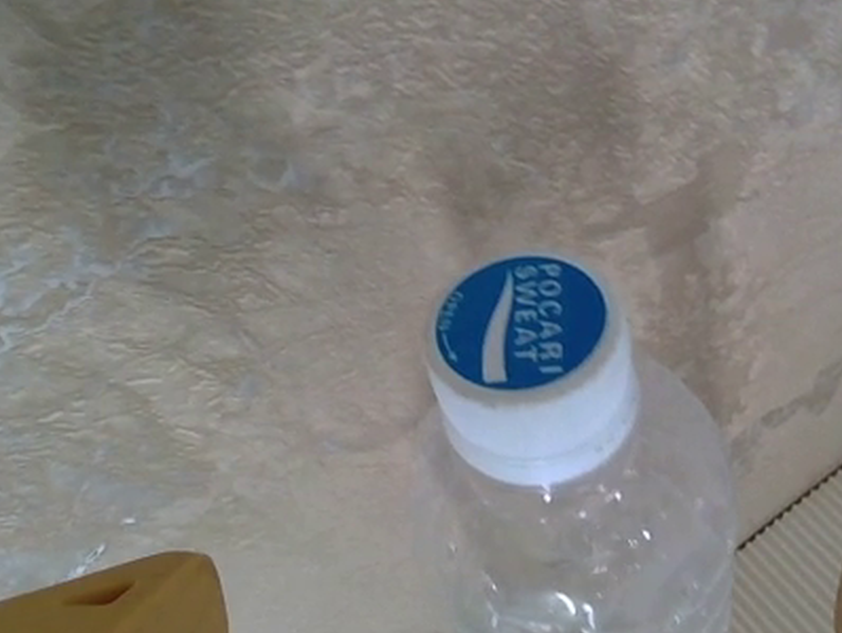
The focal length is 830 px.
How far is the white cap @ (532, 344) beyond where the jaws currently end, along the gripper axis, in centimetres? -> 3.1 cm
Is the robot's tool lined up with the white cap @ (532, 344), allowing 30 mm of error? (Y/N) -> Y
